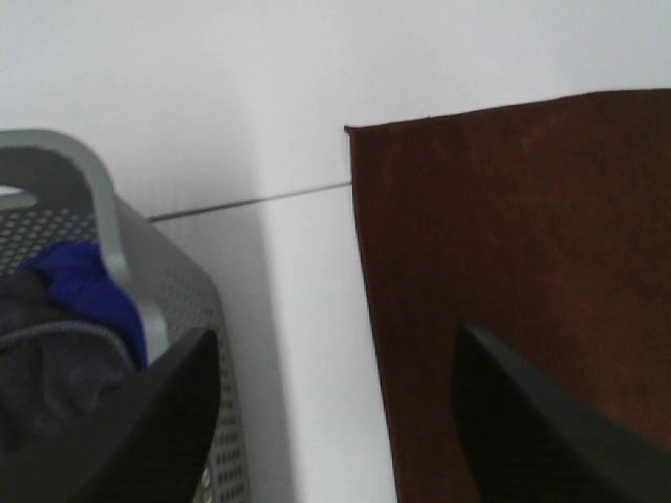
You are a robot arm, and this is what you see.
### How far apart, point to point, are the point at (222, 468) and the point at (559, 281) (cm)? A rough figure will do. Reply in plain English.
The point at (559, 281) lies at a distance from the point at (222, 468) of about 26 cm.

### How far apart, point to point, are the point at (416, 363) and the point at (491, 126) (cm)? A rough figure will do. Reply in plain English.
The point at (491, 126) lies at a distance from the point at (416, 363) of about 20 cm.

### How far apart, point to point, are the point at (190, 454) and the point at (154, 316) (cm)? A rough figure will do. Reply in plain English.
The point at (154, 316) lies at a distance from the point at (190, 454) of about 15 cm.

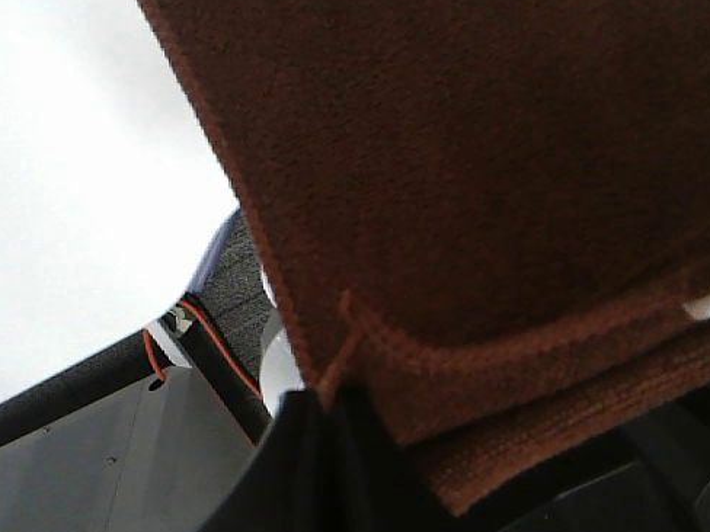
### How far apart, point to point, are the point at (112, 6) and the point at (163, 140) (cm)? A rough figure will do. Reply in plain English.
The point at (163, 140) lies at a distance from the point at (112, 6) of about 4 cm.

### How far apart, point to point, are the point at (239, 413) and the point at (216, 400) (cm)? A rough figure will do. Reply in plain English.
The point at (216, 400) lies at a distance from the point at (239, 413) of about 8 cm.

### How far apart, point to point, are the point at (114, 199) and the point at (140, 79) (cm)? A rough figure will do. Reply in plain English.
The point at (140, 79) lies at a distance from the point at (114, 199) of about 4 cm.

